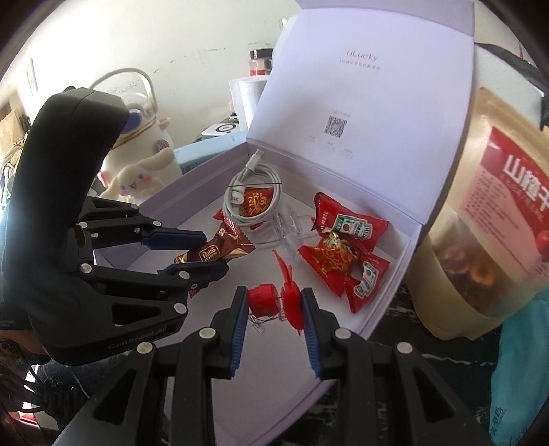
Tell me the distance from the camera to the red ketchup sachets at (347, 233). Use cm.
17.0 cm
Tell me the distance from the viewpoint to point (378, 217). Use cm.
17.1 cm
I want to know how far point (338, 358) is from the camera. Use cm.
6.8 cm
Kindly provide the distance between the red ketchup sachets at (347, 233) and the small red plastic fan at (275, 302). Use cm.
9.3 cm
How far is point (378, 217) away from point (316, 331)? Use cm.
13.1 cm
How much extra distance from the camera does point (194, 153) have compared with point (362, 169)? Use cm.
12.8 cm
